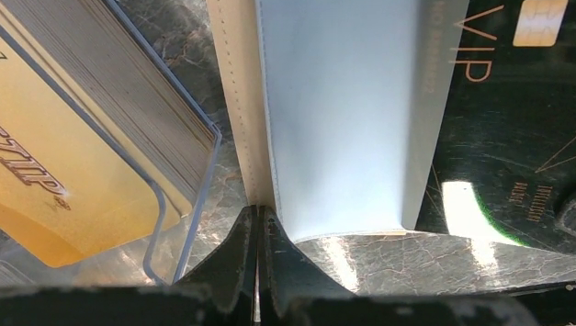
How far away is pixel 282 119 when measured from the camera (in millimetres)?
117

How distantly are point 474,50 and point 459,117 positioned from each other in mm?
19

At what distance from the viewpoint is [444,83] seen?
10.8 cm

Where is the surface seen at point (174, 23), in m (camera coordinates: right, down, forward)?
(-0.032, -0.039, 0.111)

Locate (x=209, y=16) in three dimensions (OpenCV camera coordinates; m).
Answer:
(-0.021, -0.039, 0.105)

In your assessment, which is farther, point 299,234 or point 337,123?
point 299,234

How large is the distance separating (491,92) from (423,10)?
29 mm

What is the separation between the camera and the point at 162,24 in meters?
0.11

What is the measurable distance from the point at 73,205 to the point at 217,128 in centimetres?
5.0

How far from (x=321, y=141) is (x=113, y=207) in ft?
0.20

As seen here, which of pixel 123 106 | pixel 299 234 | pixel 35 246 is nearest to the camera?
pixel 123 106

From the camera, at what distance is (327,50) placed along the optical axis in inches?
4.12

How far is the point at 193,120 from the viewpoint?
12.2 cm

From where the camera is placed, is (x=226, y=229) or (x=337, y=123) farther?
(x=226, y=229)

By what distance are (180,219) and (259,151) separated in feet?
0.11

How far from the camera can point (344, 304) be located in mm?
33

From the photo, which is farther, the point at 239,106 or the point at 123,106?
the point at 239,106

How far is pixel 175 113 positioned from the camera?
4.51 inches

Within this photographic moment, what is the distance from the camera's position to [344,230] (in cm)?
14.3

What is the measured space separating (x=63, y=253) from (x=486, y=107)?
13.0 cm

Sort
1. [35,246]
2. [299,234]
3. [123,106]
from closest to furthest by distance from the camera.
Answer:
[123,106]
[35,246]
[299,234]

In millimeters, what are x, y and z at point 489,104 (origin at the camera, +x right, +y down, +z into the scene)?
(54, -16, 110)

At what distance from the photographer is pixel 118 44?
0.10 m
